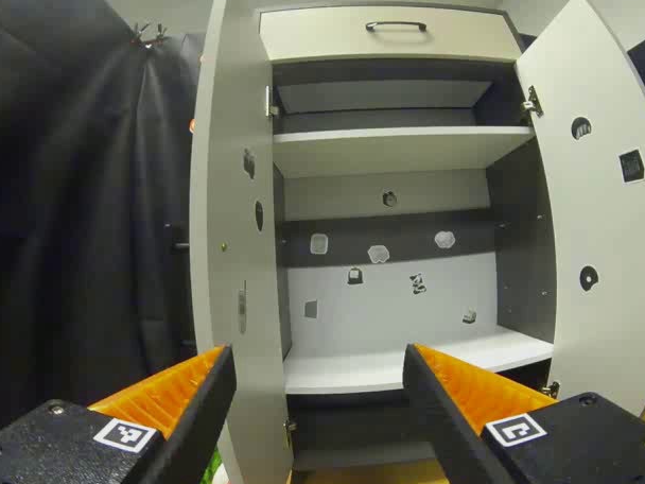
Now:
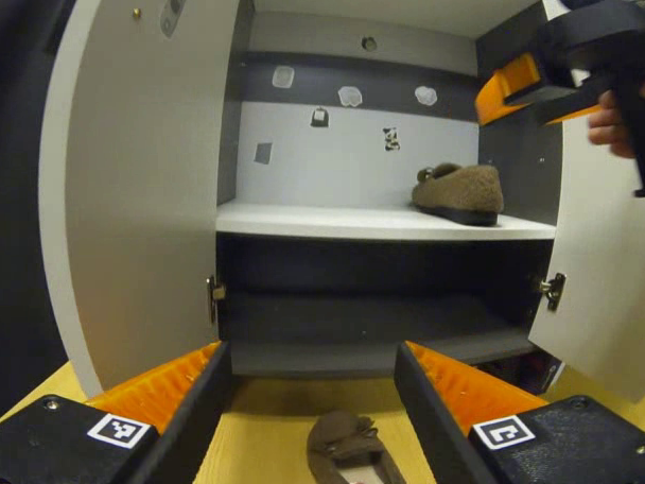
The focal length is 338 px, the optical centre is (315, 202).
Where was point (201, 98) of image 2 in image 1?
[265, 331]
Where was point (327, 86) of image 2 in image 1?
[357, 247]
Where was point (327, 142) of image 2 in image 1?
[363, 296]
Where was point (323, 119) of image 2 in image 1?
[357, 277]
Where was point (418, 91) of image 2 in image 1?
[437, 237]
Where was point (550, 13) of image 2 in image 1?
[543, 150]
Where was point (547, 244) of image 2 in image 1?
[547, 363]
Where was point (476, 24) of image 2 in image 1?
[484, 157]
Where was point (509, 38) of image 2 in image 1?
[513, 171]
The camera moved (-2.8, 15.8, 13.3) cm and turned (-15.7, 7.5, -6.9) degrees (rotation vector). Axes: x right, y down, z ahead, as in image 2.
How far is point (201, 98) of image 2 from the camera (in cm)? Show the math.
Same point in image 1: (265, 331)
Lens distortion: too large to triangulate
Depth ≈ 26.4 cm
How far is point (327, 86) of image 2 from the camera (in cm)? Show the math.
Same point in image 1: (357, 247)
Lens distortion: too large to triangulate
Depth ≈ 61.3 cm
